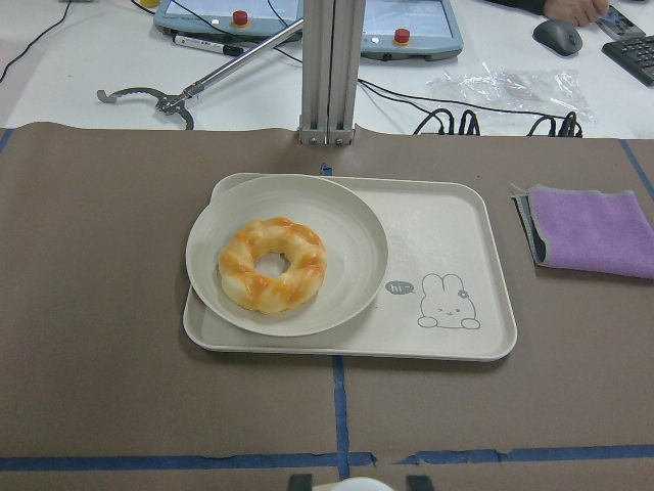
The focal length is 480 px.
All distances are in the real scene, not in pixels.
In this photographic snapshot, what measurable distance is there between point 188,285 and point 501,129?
0.607 m

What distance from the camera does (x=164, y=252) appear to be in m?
0.490

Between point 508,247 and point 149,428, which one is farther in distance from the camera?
point 508,247

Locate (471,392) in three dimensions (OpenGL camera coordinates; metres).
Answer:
(0.126, -0.126, -0.415)

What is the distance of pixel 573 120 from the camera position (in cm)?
71.1

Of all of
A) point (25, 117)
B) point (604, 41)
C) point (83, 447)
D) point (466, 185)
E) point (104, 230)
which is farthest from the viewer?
point (604, 41)

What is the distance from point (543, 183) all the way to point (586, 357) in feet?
0.761

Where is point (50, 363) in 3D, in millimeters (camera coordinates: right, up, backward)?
(-240, -100, -411)

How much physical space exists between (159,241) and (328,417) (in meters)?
0.252

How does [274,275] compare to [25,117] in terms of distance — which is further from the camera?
[25,117]

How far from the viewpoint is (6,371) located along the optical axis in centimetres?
40.5

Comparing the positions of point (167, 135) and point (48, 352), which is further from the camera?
point (167, 135)

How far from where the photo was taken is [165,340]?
0.430 m

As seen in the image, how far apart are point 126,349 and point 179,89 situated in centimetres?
56.1

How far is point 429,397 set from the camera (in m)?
0.410

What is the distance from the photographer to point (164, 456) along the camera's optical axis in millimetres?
370

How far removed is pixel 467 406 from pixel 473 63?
0.752 meters

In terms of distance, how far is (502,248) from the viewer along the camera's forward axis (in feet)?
1.699

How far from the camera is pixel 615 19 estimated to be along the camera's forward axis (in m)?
1.083

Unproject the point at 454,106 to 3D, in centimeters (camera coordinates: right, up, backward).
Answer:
(22.6, 25.2, -84.9)

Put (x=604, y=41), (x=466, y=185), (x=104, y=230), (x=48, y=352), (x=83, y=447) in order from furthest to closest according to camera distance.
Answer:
(x=604, y=41), (x=466, y=185), (x=104, y=230), (x=48, y=352), (x=83, y=447)

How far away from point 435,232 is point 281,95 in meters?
0.453

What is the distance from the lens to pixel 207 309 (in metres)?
0.448
